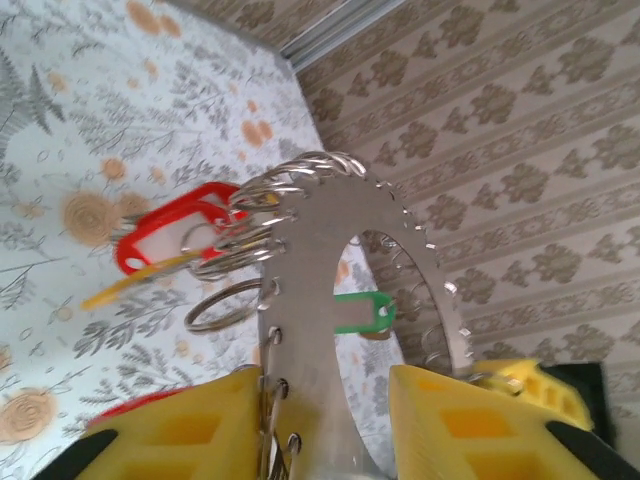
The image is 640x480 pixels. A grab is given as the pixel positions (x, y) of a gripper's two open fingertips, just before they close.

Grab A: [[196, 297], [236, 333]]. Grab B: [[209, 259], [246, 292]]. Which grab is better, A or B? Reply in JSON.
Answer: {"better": "A", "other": "misses"}

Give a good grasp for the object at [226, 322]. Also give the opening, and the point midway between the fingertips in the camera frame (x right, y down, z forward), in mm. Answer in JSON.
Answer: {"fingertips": [[207, 282], [228, 339]], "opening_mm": 54, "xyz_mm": [-95, 63, 349]}

